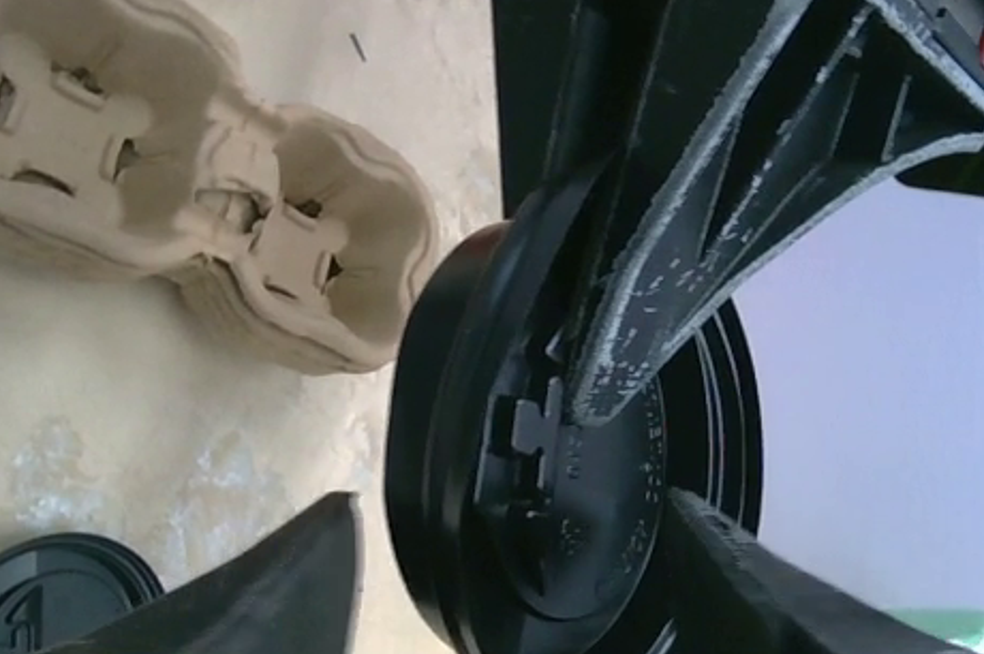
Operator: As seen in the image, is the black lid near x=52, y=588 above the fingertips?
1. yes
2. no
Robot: 2. no
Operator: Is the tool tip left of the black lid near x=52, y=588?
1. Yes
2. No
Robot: 2. No
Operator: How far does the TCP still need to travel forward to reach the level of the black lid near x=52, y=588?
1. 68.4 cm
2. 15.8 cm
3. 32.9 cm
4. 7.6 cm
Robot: 4. 7.6 cm
